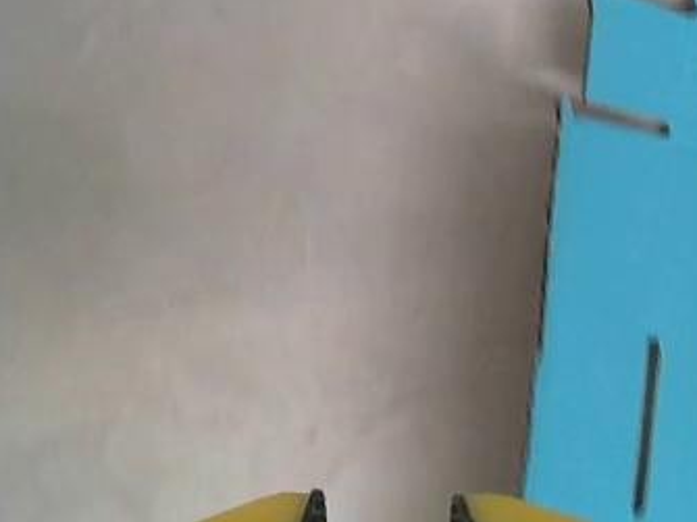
Distance of the spot at (579, 406) from the lens?
Close to 177 millimetres.
Give me the range from the camera to the spot at (254, 159).
Its depth is about 147 millimetres.
what depth is the spot at (442, 96) at
Looks like 158 millimetres.
Estimate the distance from the camera to the spot at (383, 40).
That's 153 millimetres.
Could you check if the spot at (167, 252) is closer to the camera than 70 millimetres?
No.
How far away does the spot at (469, 5) sit from the point where this was shot?
That's 158 millimetres.
I'm wondering how far the spot at (469, 5) is from the spot at (383, 40).
I'd say 20 millimetres.
